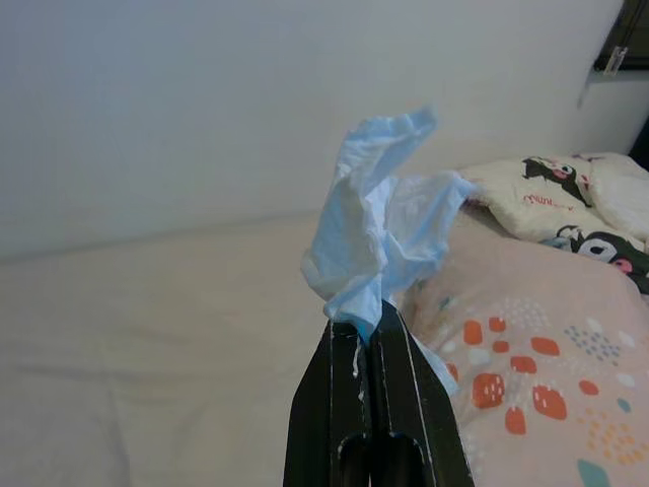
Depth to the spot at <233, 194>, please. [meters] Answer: 0.855
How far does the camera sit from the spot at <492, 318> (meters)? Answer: 0.539
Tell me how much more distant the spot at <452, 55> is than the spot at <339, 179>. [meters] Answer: 0.821
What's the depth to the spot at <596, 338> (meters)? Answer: 0.504
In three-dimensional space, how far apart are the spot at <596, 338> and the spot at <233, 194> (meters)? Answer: 0.667
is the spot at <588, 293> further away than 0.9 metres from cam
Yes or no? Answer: No
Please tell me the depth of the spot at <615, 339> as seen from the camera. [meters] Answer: 0.507
